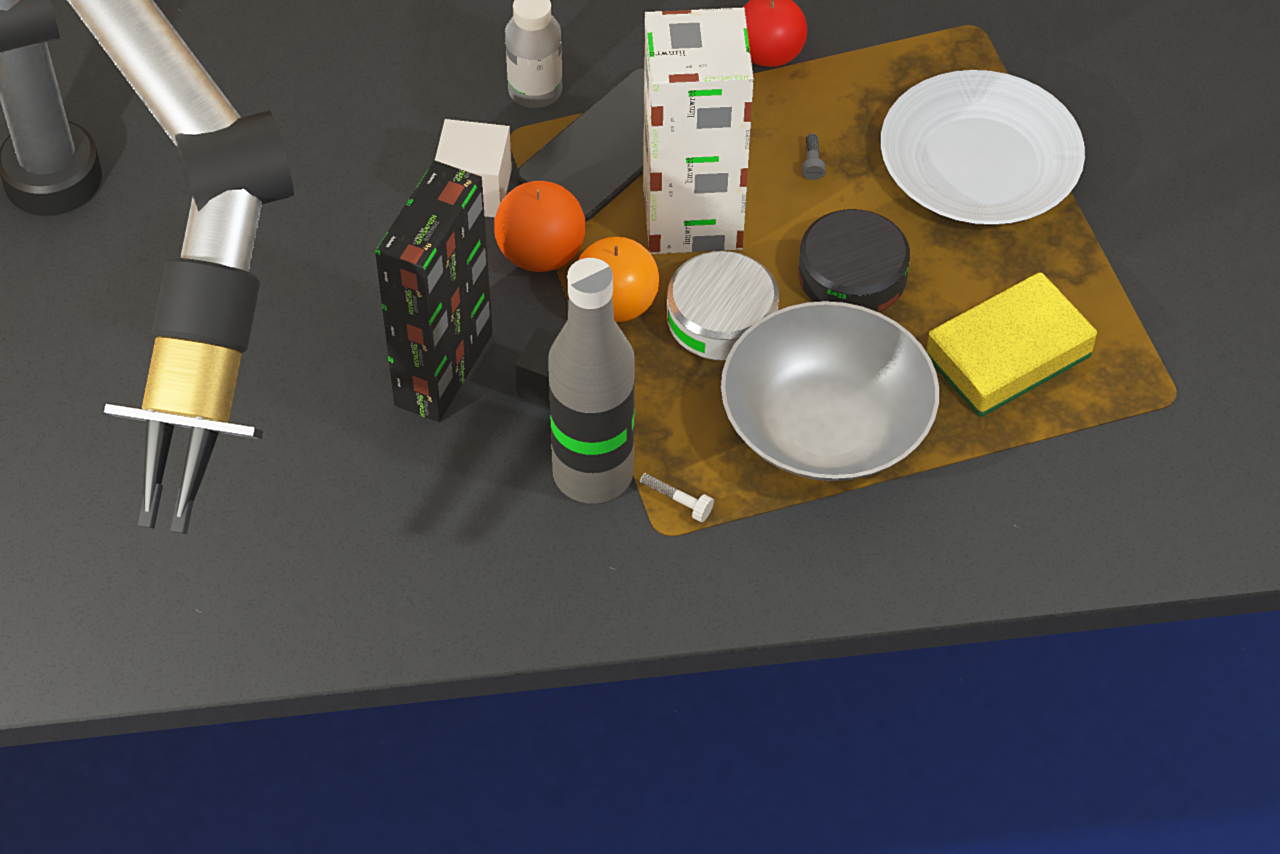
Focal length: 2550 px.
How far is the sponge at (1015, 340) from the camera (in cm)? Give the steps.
True span ≈ 11.4 cm
Edges: (946, 379), (1074, 308)
Span in the image = sqrt((1074 - 946)^2 + (379 - 308)^2) = 146 px
Distance from the camera = focal length * true span / span in the image = 2550 * 11.4 / 146 = 199.1 cm
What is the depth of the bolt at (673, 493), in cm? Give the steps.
True span ≈ 5.9 cm
Edges: (641, 477), (710, 511)
Span in the image = sqrt((710 - 641)^2 + (511 - 477)^2) = 77 px
Distance from the camera = focal length * true span / span in the image = 2550 * 5.9 / 77 = 195.4 cm
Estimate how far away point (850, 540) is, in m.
1.852
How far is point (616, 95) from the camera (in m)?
2.086
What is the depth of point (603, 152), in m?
2.051
